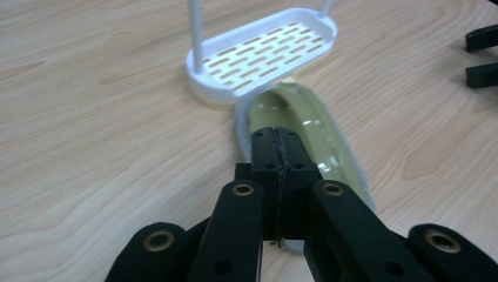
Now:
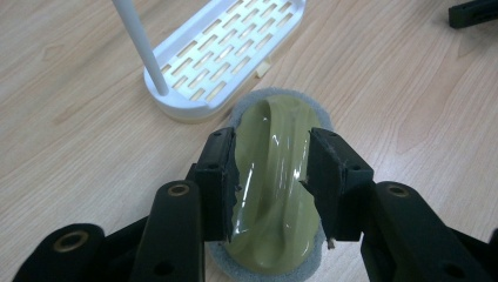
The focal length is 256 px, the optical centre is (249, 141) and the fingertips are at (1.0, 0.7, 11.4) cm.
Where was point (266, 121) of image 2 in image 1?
[276, 109]
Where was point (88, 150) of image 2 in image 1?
[120, 109]
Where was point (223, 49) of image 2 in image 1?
[257, 58]
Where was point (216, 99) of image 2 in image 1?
[241, 90]
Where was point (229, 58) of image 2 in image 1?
[261, 65]
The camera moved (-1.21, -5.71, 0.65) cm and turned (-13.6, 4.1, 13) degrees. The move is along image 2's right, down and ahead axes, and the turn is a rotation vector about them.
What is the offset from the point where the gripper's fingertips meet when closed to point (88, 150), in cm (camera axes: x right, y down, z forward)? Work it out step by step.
Same point in image 1: (120, 109)
Lens distortion: small
With the camera's turn undone = (120, 109) rotated by (13.6, -4.1, -13) degrees = (78, 78)
Disparity in y = 78 - 150 = -72 px
Pixels from centre = 78 - 141 = -63 px
Depth = (focal length × move down - pixels from centre × move ahead) / disparity = (256 × (-5.71) - (-63) × 0.65) / (-72) = (-1461.76 - (-40.95)) / (-72) = -1420.81 / (-72) = 19.7 cm
Right of the camera ≈ -12.5 cm
Down from the camera ≈ 0.8 cm
From the fingertips = (right, down, depth) - fingertips = (-12.5, 0.8, 19.7) - (1.0, 0.7, 11.4) = (-13.5, 0.1, 8.3) cm
Is that point where the fingertips would close? no
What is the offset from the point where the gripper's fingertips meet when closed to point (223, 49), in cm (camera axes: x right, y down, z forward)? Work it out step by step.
Same point in image 1: (257, 58)
Lens distortion: small
With the camera's turn undone = (257, 58) rotated by (13.6, -4.1, -13) degrees = (210, -14)
Disparity in y = -14 - 49 = -63 px
Pixels from centre = -14 - 141 = -155 px
Depth = (focal length × move down - pixels from centre × move ahead) / disparity = (256 × (-5.71) - (-155) × 0.65) / (-63) = (-1461.76 - (-100.75)) / (-63) = -1361.01 / (-63) = 21.6 cm
Right of the camera = (x - centre x) × depth / focal length = (223 - 249) × 21.6 / 256 = -2.2 cm
Down from the camera = (y - centre y) × depth / focal length = (49 - 141) × 21.6 / 256 = -7.8 cm
From the fingertips = (right, down, depth) - fingertips = (-2.2, -7.8, 21.6) - (1.0, 0.7, 11.4) = (-3.2, -8.5, 10.2) cm
Is that point where the fingertips would close? no
